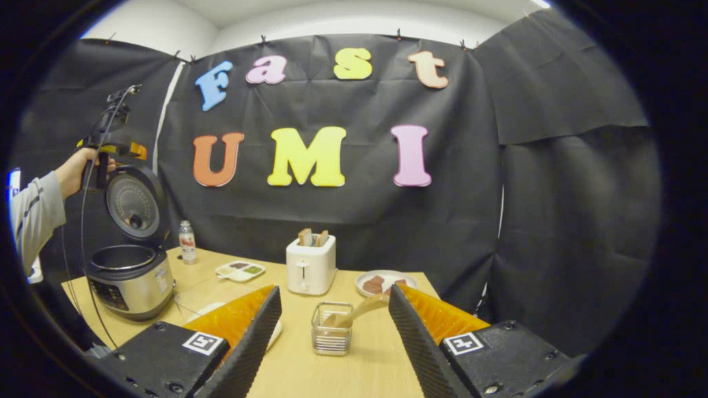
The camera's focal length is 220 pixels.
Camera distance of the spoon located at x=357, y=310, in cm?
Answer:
33.4cm
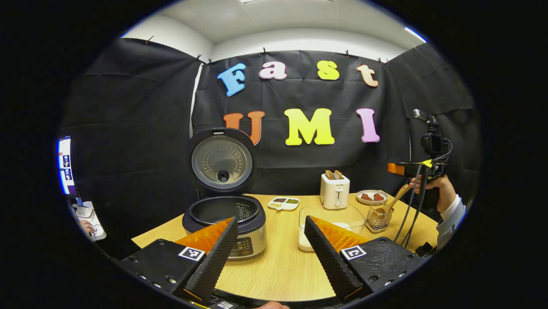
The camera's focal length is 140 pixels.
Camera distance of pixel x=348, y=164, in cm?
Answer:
86.2cm
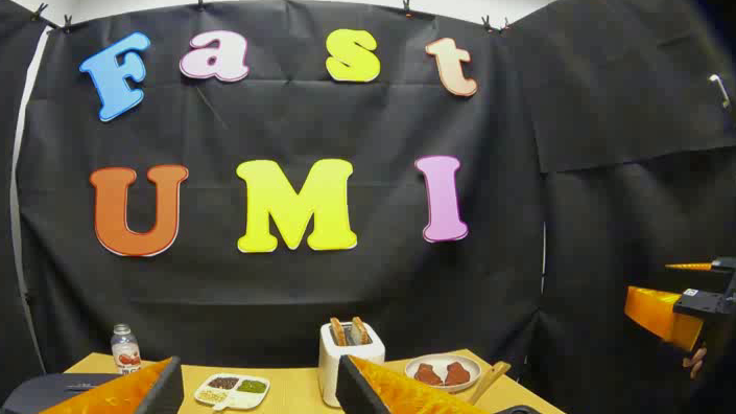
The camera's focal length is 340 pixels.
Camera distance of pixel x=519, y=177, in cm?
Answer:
96.2cm
